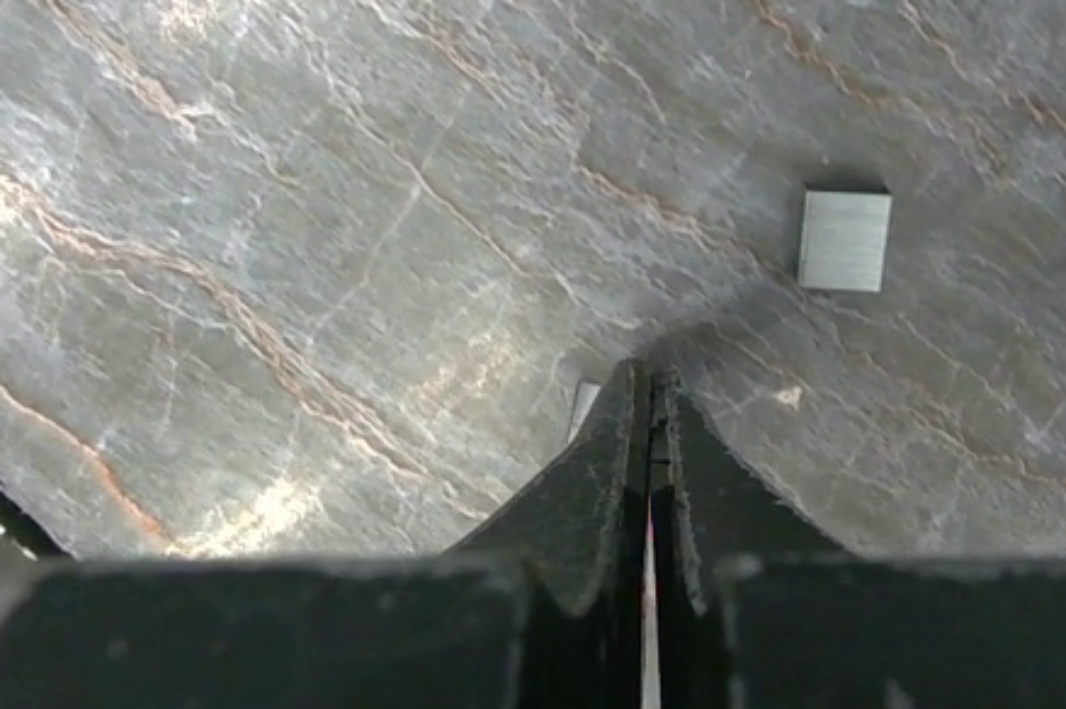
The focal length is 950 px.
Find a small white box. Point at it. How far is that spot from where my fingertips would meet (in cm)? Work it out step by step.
Where the fingertips would meet: at (647, 385), depth ≈ 14.9 cm
Small white box: at (846, 227), depth ≈ 14.0 cm
Forward = object depth - fingertip depth = 14.0 - 14.9 = -0.9 cm
Right of the fingertips ≈ 2.9 cm
Down from the fingertips ≈ -2.4 cm
Straight-line distance = √(forward² + right² + down²) = √((-0.9)² + 2.9² + (-2.4)²) = 3.9 cm
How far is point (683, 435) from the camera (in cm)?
11.1
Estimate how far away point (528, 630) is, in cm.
3.5
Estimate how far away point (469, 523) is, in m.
0.166
